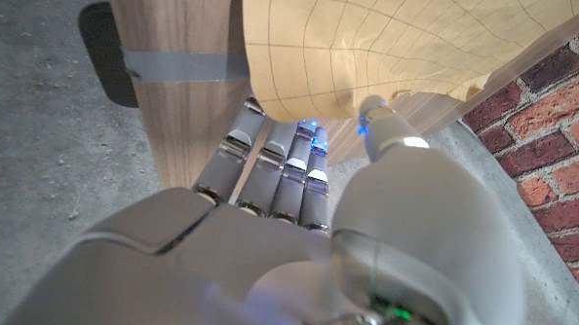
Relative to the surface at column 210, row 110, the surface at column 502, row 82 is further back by 275 mm.
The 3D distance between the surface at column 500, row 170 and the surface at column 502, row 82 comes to 248 mm.
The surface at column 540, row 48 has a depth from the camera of 346 mm.
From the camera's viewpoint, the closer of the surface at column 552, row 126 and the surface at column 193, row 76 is the surface at column 193, row 76.
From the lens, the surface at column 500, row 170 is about 543 mm away.
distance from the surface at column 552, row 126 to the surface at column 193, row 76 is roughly 728 mm
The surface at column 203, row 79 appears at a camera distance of 123 mm.
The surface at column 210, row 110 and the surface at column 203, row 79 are 24 mm apart.
